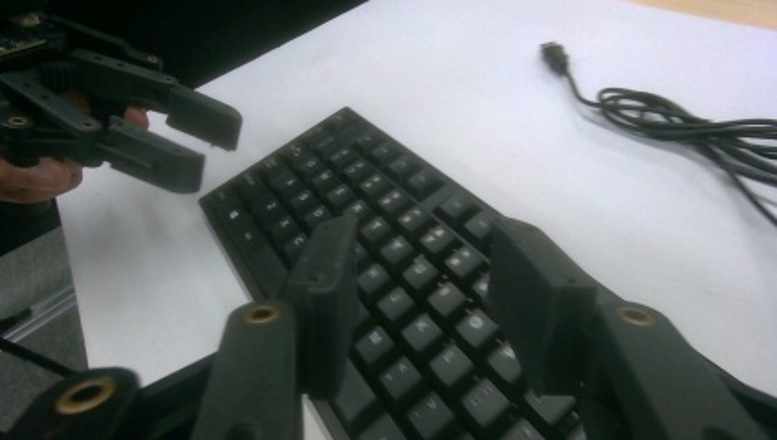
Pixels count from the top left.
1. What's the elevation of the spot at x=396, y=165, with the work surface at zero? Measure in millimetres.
23 mm
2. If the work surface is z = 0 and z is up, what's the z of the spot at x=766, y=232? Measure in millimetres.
0 mm
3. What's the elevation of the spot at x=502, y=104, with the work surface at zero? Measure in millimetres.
0 mm
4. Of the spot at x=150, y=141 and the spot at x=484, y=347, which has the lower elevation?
the spot at x=484, y=347
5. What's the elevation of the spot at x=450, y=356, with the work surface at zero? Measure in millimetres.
21 mm
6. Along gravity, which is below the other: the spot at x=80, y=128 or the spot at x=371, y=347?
the spot at x=371, y=347
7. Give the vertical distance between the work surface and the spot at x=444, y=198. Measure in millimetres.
19 mm
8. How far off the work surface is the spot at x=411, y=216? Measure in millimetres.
22 mm
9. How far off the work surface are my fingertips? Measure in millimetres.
95 mm
